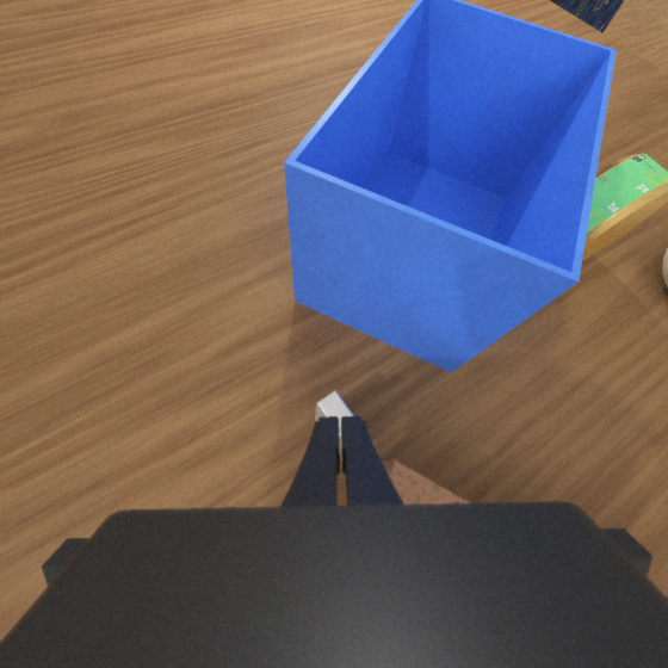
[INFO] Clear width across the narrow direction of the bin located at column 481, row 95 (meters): 0.12
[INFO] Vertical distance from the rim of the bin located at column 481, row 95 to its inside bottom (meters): 0.11
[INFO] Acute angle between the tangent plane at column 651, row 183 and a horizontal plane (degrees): 10
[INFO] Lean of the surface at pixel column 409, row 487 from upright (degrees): 90
